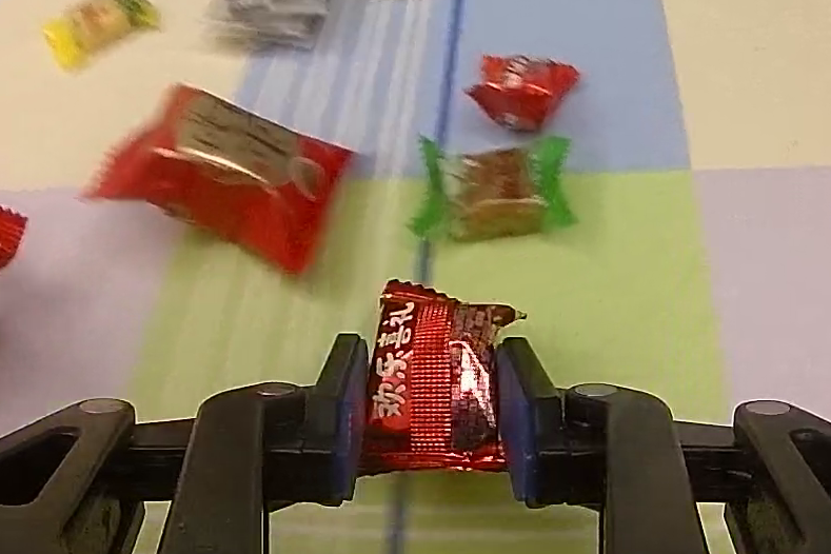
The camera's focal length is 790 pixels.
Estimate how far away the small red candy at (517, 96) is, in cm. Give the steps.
True size ≈ 2.4 cm
Endpoints: (503, 127), (535, 58)
Apparent size = √((535 - 503)² + (127 - 58)²) = 76 px
Depth = focal length × true size / apparent size = 790 × 2.4 / 76 = 24.9 cm
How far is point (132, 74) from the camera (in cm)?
27.9
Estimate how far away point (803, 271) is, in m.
0.199
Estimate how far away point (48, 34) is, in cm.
29.4
